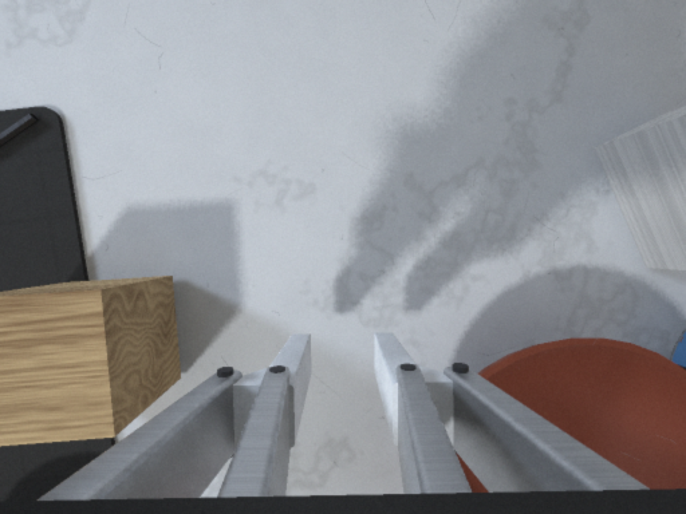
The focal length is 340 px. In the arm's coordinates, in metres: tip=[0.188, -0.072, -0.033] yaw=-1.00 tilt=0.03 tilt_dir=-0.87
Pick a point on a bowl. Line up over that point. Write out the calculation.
Bowl: at (603, 403)
Spot straight below the gripper: (340, 334)
Error right in the picture ~ 0.135 m
Error up in the picture ~ -0.038 m
Picture right, in the arm's axes = (cos(yaw), sin(yaw)) = (cos(-1.00), sin(-1.00)) = (0.540, -0.841)
Picture up, in the arm's axes = (-sin(yaw), cos(yaw)) = (0.841, 0.540)
Move = error right * picture right + error up * picture up = 0.135 * (0.540, -0.841) + (-0.038) * (0.841, 0.540) = (0.041, -0.134) m
Goal = tip + move = (0.188, -0.072) + (0.041, -0.134) = (0.229, -0.206) m
Length of the move = sqrt(0.041**2 + (-0.134)**2) = 0.140 m
Lined up to begin with (within 0.02 m)? 0.140 >= 0.02, so no
